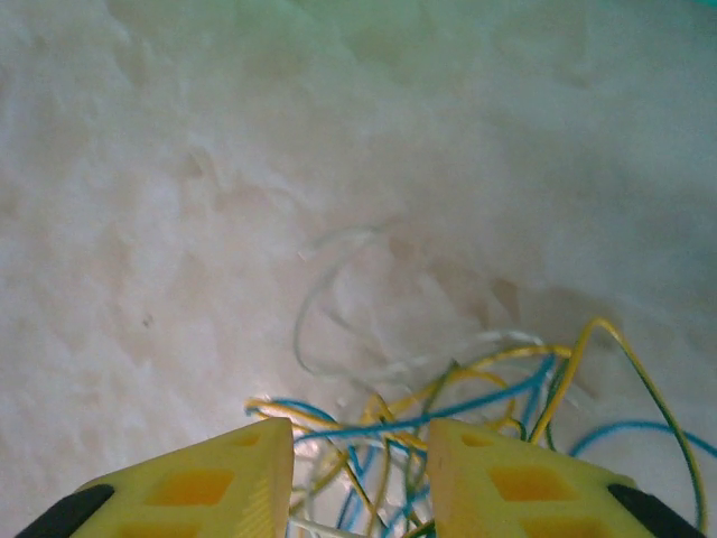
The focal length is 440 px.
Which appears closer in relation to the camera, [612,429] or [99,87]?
[612,429]

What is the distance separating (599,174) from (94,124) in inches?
8.33

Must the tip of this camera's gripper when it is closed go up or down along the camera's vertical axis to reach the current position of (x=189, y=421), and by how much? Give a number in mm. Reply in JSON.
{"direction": "down", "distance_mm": 23}

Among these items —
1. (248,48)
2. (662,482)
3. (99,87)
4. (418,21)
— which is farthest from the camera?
(99,87)

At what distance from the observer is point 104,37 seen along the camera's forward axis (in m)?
0.205

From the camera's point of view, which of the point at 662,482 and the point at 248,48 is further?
the point at 248,48

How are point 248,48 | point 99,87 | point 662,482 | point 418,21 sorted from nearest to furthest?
point 662,482, point 418,21, point 248,48, point 99,87

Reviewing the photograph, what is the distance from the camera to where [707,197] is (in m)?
0.123

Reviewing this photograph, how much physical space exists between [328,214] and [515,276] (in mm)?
68

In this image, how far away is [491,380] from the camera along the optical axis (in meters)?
0.138

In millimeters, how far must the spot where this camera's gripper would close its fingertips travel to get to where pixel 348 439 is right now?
62

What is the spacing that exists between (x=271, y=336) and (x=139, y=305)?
0.065m

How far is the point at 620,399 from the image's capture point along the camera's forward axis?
126mm

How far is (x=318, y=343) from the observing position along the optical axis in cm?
15.8

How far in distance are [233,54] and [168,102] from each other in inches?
1.42

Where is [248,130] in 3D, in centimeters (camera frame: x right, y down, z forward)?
(-4.4, -5.7, 17.5)

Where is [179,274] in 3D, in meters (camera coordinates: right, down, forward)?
(-0.073, 0.000, 0.180)

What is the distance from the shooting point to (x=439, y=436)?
8.4cm

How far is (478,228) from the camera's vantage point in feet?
0.469

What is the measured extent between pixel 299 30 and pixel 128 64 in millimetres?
87

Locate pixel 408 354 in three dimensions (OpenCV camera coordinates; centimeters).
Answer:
(1.7, 2.7, 14.7)

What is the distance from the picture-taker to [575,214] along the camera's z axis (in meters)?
0.134

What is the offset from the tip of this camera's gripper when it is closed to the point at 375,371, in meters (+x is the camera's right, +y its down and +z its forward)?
(0.005, -0.002, 0.057)

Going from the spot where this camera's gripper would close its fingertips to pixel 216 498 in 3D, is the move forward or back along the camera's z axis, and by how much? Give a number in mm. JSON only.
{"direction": "back", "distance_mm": 24}

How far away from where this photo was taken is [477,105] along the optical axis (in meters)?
0.146

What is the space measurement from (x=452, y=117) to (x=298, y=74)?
6.3 centimetres

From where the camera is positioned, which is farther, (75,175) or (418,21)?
(75,175)
